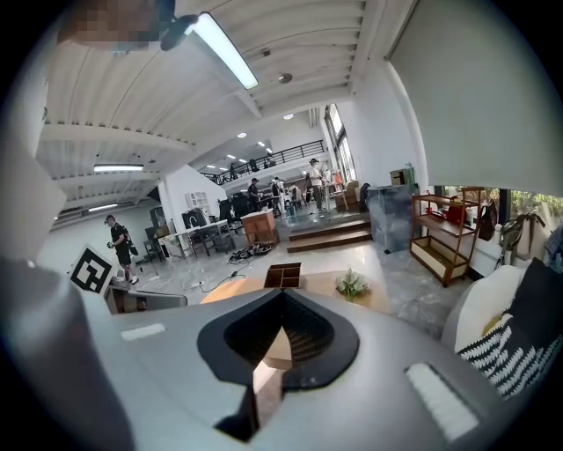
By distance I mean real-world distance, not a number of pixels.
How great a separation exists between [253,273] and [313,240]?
1.110 m

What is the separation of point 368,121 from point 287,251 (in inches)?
108.85

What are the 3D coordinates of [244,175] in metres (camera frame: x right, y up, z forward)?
(-1.607, 1.949, 5.219)

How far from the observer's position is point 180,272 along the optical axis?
2.337 meters

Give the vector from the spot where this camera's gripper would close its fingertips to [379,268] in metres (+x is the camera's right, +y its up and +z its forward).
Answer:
(1.030, -0.435, 1.081)

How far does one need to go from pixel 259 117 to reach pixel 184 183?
143.98 inches

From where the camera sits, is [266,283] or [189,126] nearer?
[266,283]

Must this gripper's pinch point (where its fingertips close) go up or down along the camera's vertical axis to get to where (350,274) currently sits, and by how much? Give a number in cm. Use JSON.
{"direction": "down", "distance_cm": 17.4}

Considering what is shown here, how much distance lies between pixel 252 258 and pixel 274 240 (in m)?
0.597

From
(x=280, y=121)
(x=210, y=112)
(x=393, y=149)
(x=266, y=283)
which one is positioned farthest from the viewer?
(x=280, y=121)

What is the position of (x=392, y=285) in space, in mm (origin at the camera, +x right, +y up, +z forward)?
(959, -557, 899)

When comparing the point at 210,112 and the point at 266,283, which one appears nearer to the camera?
the point at 266,283

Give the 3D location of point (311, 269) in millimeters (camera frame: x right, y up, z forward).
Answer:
(354, -583, 1584)

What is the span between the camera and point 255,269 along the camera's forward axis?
6.262 feet

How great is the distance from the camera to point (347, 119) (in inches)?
100.98

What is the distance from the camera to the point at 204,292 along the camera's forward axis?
1.530 metres

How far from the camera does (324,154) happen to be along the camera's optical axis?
5.084 metres

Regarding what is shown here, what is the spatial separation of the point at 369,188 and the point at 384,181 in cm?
71.4

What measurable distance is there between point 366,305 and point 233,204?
3.853 m

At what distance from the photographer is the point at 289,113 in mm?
2154

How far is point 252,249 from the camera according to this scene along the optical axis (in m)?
2.483

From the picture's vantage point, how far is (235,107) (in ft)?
6.207

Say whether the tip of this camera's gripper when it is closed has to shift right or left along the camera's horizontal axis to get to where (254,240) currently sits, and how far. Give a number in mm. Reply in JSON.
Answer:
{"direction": "left", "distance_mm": 614}

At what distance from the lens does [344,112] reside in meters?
2.533

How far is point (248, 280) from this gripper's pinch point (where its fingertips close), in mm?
846

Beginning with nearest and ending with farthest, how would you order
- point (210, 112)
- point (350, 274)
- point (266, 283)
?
point (350, 274), point (266, 283), point (210, 112)
